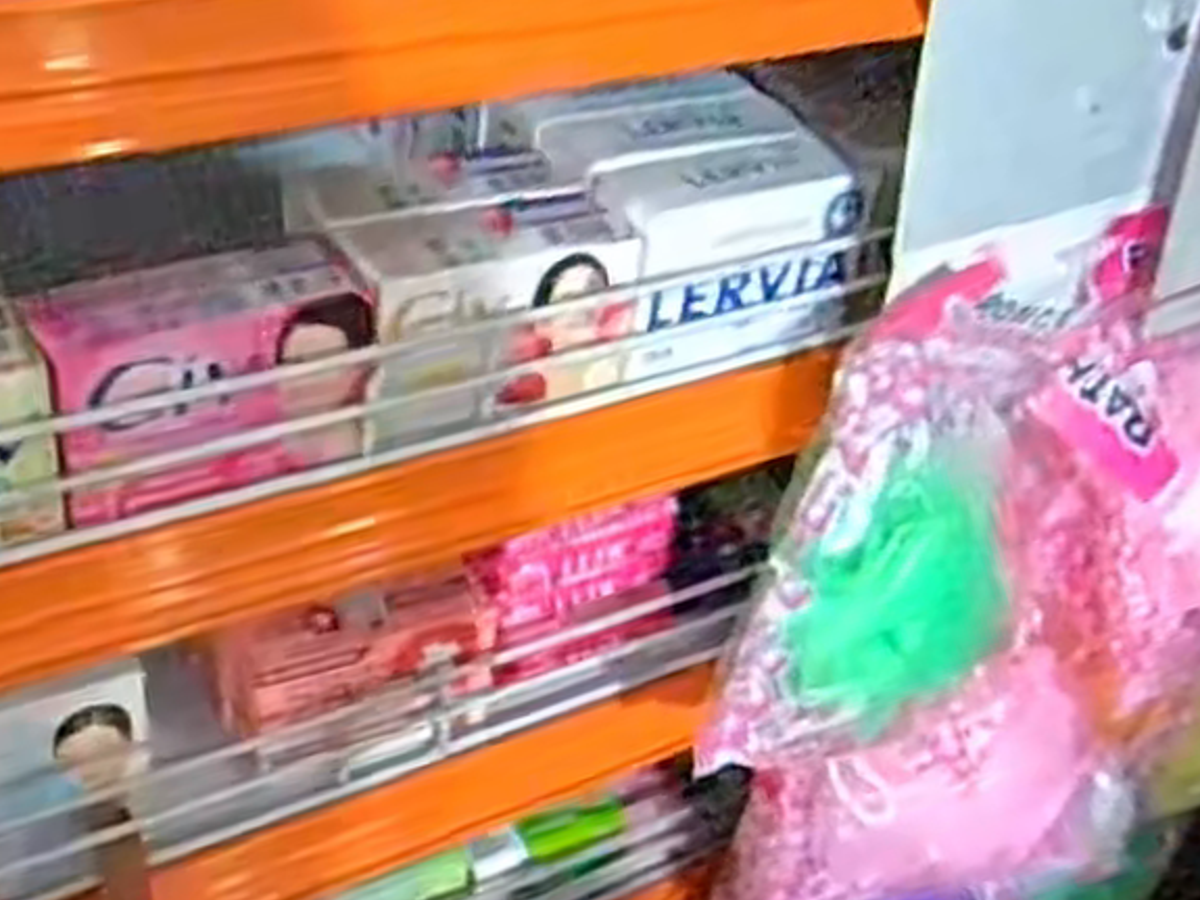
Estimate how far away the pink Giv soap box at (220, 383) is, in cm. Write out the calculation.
Endpoints: (54, 410), (377, 338)
Physical span ≈ 9.3 cm
Span in the image = √((377 − 54)² + (410 − 338)²) = 331 px
Focal length ≈ 1470 px
Distance from the camera = focal length × physical span ÷ span in the image = 1470 × 9.3 ÷ 331 = 41.3 cm
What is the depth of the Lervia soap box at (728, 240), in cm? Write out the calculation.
Endpoints: (815, 135), (627, 379)
Physical span ≈ 10.3 cm
Span in the image = √((815 − 627)² + (379 − 135)²) = 308 px
Distance from the camera = focal length × physical span ÷ span in the image = 1470 × 10.3 ÷ 308 = 49.2 cm
